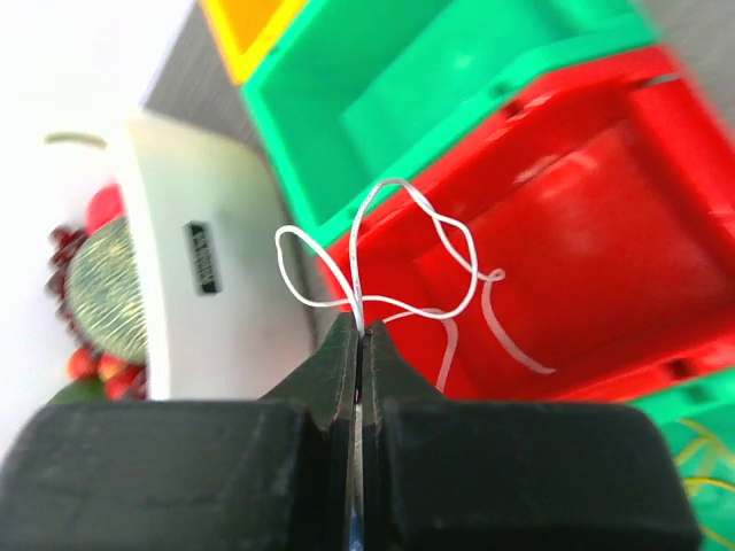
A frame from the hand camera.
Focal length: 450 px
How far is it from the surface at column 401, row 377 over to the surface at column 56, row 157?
38.8 cm.
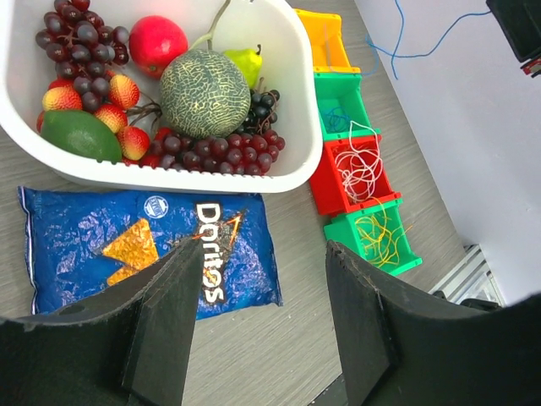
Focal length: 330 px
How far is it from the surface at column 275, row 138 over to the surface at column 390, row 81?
49.2 cm.
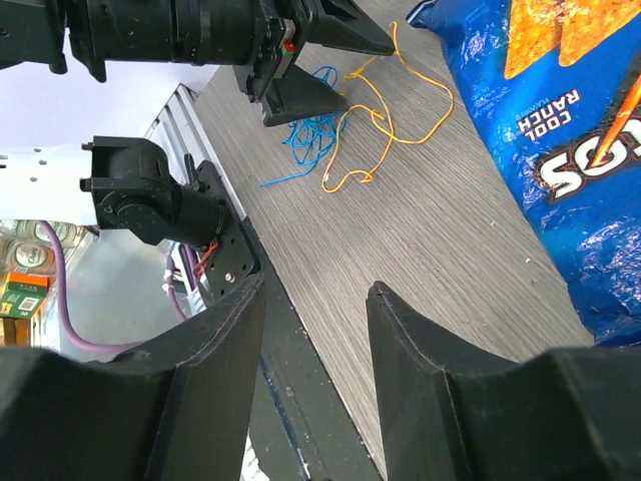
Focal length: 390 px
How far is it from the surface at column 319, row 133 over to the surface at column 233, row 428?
34.0 cm.
